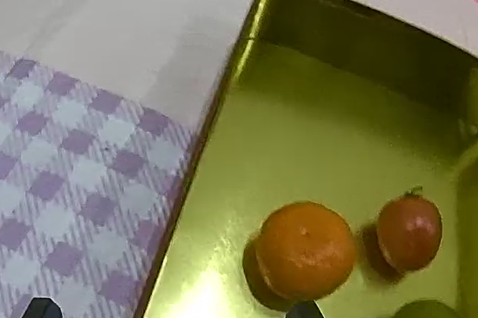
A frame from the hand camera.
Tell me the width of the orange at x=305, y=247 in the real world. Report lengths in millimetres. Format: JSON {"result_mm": 40}
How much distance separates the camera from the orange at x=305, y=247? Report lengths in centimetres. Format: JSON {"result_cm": 18.1}
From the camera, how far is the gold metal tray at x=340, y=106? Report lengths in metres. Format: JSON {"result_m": 0.258}
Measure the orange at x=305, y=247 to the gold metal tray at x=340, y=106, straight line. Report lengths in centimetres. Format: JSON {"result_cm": 11.1}
